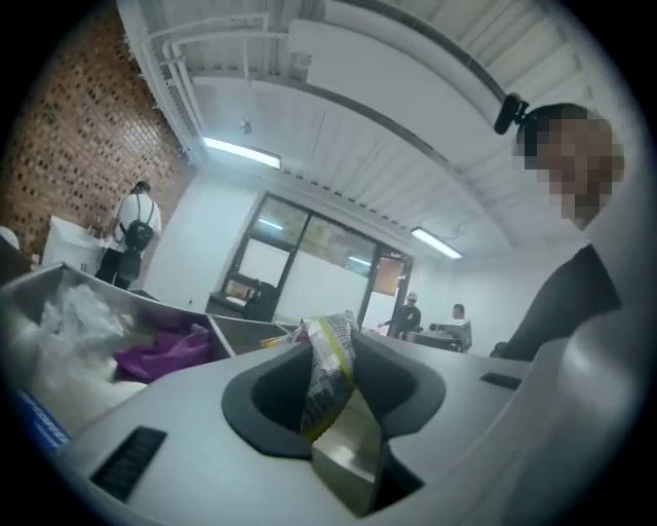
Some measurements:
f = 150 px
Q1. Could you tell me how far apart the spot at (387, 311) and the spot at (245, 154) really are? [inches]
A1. 153.4 in

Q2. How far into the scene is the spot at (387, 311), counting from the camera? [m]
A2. 3.327 m

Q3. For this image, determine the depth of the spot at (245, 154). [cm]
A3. 164.1 cm

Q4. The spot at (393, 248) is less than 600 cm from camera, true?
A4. yes

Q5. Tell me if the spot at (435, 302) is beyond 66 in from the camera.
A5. yes

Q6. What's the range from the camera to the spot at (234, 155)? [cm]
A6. 224.0 cm

